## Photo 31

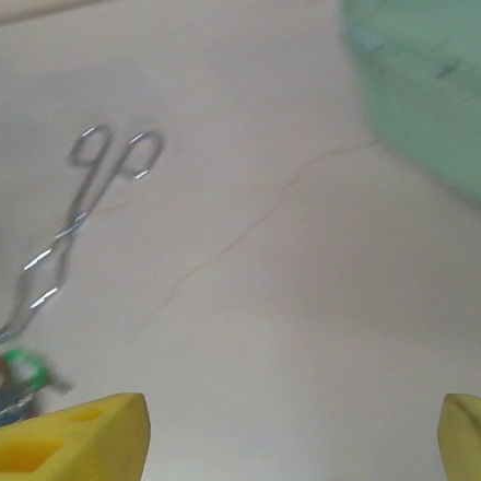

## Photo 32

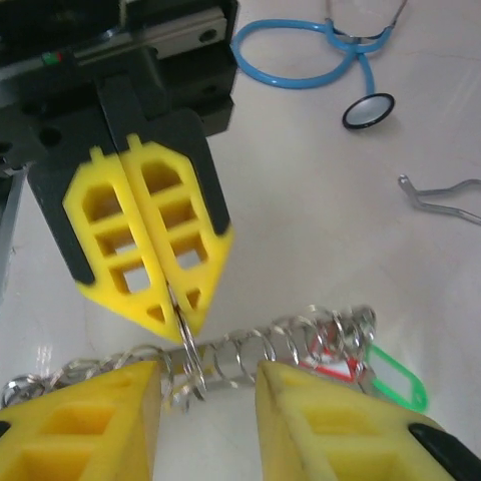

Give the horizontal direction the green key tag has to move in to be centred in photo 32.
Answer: Left.
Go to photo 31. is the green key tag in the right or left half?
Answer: Left.
